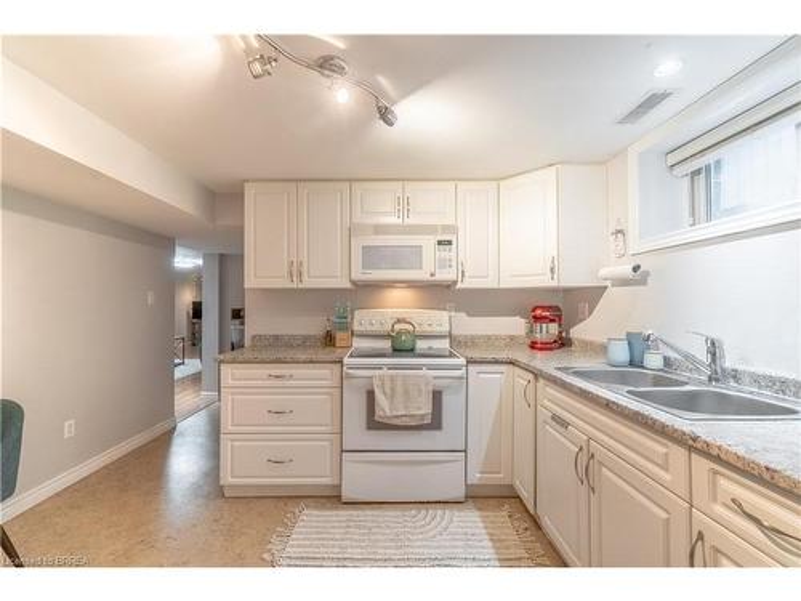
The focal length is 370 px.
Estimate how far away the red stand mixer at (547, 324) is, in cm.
278.5
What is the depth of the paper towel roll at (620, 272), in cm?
212.7
